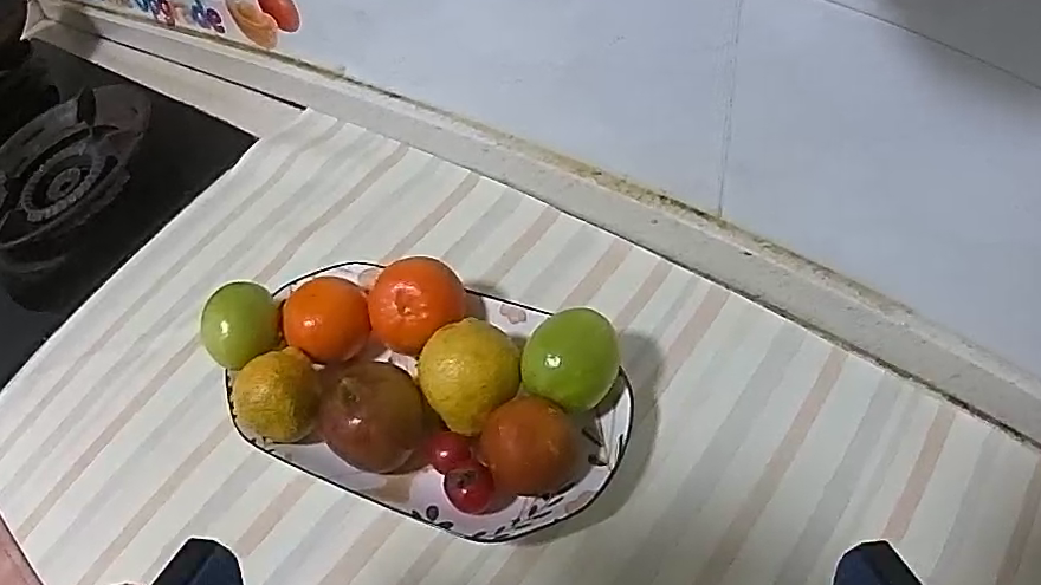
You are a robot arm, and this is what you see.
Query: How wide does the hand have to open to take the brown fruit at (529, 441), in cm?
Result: 5.1 cm
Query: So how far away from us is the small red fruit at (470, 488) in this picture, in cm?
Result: 39.8 cm
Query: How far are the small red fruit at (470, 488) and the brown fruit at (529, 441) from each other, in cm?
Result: 4.4 cm
